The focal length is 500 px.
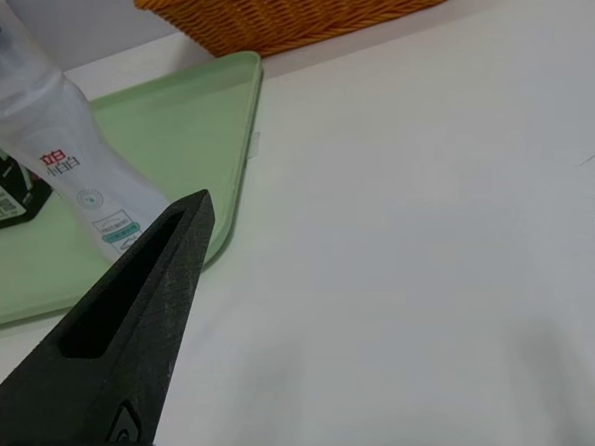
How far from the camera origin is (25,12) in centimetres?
62.5

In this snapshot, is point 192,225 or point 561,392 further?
point 561,392

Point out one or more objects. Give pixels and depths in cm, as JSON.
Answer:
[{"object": "translucent white bottle", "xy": [35, 128], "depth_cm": 22.3}]

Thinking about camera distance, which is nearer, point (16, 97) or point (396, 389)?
point (396, 389)

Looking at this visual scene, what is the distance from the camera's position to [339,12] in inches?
16.42

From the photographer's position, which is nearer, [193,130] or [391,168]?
[391,168]

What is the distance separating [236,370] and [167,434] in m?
0.037

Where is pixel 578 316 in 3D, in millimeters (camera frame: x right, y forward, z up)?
(107, 178, -36)

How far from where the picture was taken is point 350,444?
18.1 centimetres

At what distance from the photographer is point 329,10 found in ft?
1.365

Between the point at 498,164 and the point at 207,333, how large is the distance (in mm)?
170

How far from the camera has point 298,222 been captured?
0.280m

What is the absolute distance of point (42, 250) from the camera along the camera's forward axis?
0.360 meters

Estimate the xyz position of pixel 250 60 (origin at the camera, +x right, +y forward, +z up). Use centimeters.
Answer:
(-3.9, 44.4, 14.1)

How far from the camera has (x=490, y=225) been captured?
0.739 feet

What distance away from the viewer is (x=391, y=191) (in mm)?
268

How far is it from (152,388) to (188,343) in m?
0.166

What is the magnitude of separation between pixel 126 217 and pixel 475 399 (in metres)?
0.183
